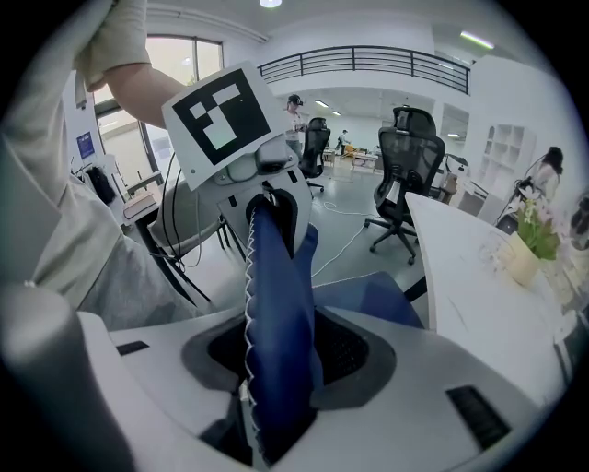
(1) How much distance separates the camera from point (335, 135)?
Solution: 5728 millimeters
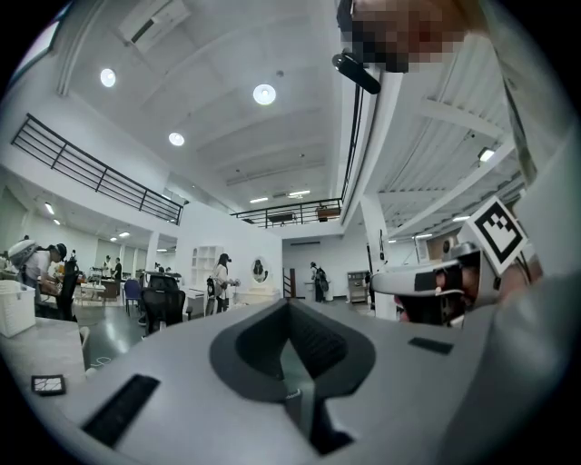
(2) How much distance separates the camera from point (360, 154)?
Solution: 1611 millimeters
